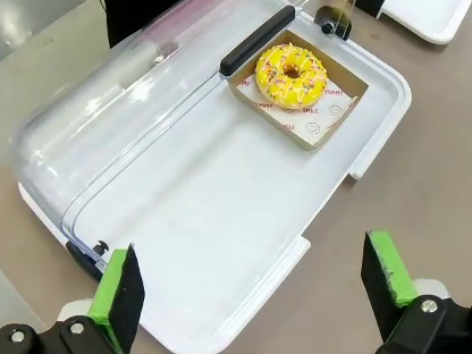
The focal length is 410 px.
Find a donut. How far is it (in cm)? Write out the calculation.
Position in the image: (292, 78)
Endpoints: (259, 61), (322, 92)
Apparent size = √((322 - 259)² + (92 - 61)²) = 70 px
Actual size ≈ 9.0 cm
Depth = focal length · actual size / apparent size = 410 · 9.0 / 70 = 52.7 cm
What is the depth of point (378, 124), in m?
0.524
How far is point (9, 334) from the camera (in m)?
0.083
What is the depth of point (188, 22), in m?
0.363
